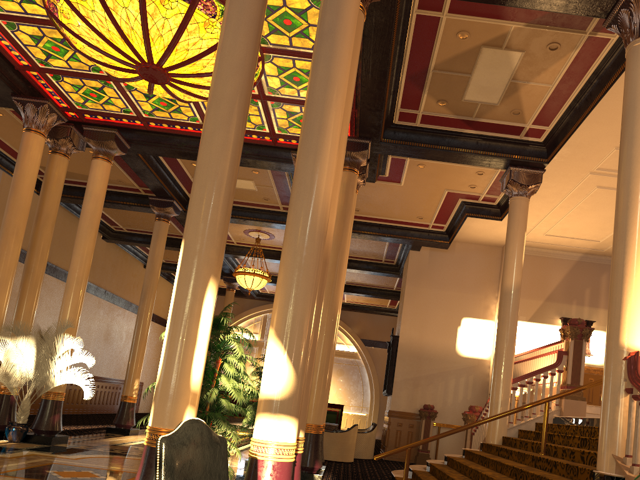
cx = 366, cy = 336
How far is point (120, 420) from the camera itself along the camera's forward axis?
13.0m

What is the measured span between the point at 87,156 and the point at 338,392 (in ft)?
52.7

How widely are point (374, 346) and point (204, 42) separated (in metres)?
19.9

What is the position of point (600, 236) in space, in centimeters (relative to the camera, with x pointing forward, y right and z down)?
(1388, 603, -256)

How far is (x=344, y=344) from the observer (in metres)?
26.3

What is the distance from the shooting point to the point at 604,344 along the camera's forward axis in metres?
15.1

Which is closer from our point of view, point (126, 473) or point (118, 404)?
point (126, 473)

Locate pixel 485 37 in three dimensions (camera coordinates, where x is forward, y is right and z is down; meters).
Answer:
(7.08, 1.55, -3.90)

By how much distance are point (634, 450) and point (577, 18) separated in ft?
17.0

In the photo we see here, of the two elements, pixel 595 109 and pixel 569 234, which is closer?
pixel 595 109

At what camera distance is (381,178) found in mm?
11711

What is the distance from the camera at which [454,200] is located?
12414 millimetres

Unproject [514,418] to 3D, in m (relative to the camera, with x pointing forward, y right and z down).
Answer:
(10.21, 2.86, 1.53)

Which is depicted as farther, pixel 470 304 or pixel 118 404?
pixel 118 404

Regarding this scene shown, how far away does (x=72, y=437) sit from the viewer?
36.2ft

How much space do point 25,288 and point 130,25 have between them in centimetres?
533

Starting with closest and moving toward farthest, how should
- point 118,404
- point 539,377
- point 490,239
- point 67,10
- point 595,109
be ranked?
point 67,10 → point 595,109 → point 539,377 → point 490,239 → point 118,404

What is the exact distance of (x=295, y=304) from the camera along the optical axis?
170 inches

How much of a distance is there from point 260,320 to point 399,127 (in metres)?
18.0

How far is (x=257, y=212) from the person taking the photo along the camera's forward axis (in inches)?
572

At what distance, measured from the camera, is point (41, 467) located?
7.20 meters

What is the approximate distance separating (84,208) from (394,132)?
5905 mm

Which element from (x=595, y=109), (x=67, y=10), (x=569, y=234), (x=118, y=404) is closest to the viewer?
(x=67, y=10)
